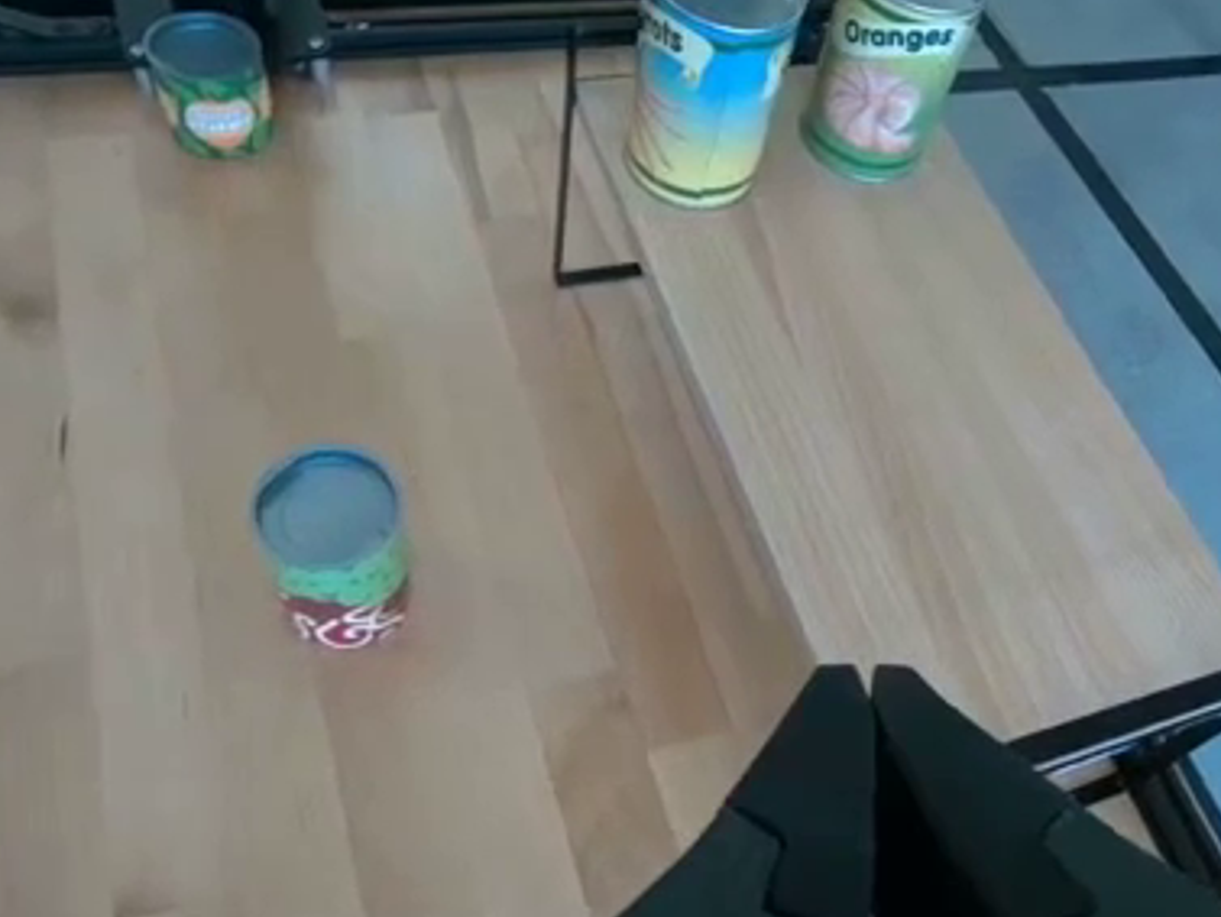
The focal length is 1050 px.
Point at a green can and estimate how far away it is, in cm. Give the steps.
Pixel: (905, 14)
Opposite edges: (828, 37), (954, 79)
Size in pixels = sqrt((954 - 828)^2 + (79 - 37)^2) = 133 px
Real size: about 6.3 cm
Distance = focal length * real size / size in pixels = 1050 * 6.3 / 133 = 49.7 cm
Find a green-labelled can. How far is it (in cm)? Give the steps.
Pixel: (208, 66)
Opposite edges: (157, 94), (266, 76)
Size in pixels = sqrt((266 - 157)^2 + (94 - 76)^2) = 110 px
Real size: about 6.4 cm
Distance = focal length * real size / size in pixels = 1050 * 6.4 / 110 = 61.1 cm
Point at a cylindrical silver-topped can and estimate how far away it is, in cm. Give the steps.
Pixel: (691, 98)
Opposite edges: (638, 69), (779, 85)
Size in pixels = sqrt((779 - 638)^2 + (85 - 69)^2) = 142 px
Real size: about 6.4 cm
Distance = focal length * real size / size in pixels = 1050 * 6.4 / 142 = 47.3 cm
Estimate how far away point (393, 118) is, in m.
0.704
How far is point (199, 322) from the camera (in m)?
0.591
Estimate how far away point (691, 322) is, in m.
0.468
